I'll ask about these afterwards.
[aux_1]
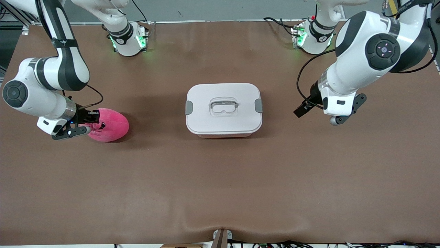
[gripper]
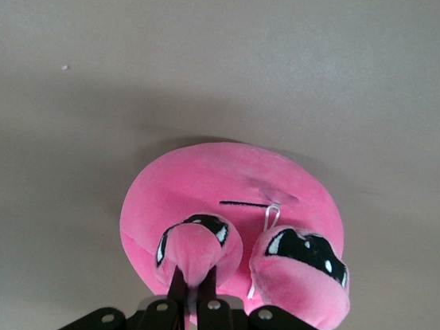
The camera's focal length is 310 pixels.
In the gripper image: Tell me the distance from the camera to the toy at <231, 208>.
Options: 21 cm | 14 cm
21 cm
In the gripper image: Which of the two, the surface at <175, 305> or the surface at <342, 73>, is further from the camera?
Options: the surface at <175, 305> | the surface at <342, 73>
the surface at <342, 73>
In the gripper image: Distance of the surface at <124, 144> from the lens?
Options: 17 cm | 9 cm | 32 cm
32 cm
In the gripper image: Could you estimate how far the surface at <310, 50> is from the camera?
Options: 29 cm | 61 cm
29 cm
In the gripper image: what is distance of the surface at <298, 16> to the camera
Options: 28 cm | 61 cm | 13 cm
28 cm
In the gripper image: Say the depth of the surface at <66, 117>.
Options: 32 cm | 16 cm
32 cm
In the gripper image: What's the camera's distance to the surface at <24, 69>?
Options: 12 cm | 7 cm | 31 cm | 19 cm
31 cm
